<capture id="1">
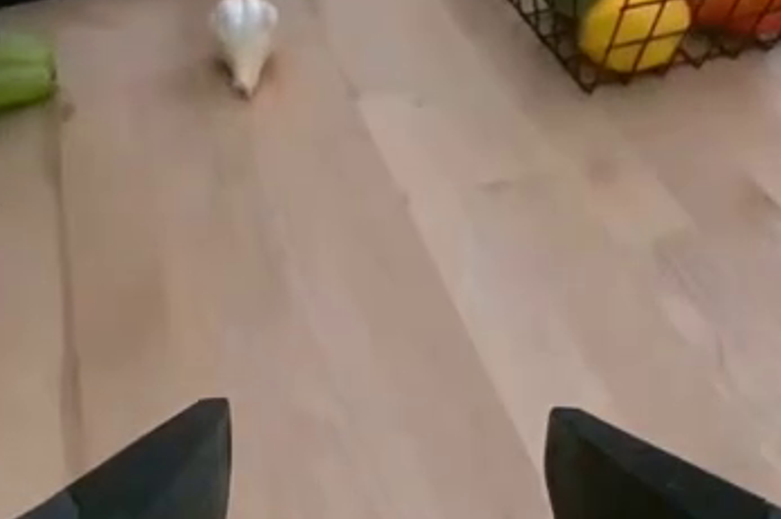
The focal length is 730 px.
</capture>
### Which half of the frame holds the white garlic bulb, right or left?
left

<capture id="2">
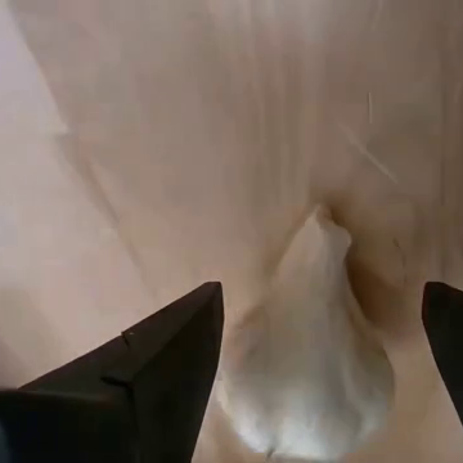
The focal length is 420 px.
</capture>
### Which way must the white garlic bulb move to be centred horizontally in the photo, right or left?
left

